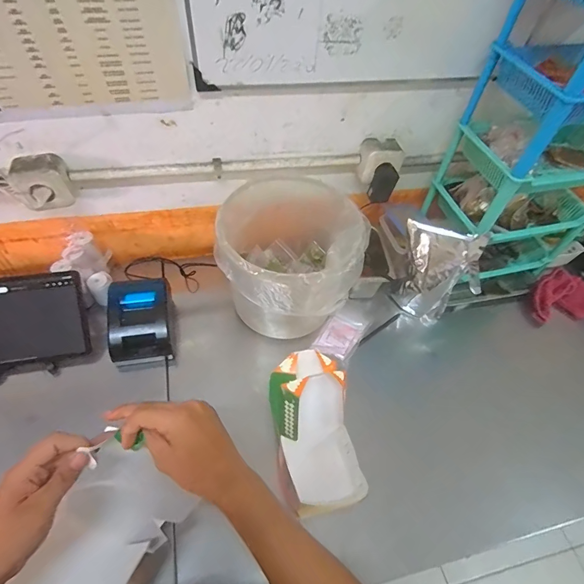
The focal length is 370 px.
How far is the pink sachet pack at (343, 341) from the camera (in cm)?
76.8
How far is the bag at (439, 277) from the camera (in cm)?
81.1
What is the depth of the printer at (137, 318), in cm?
74.7
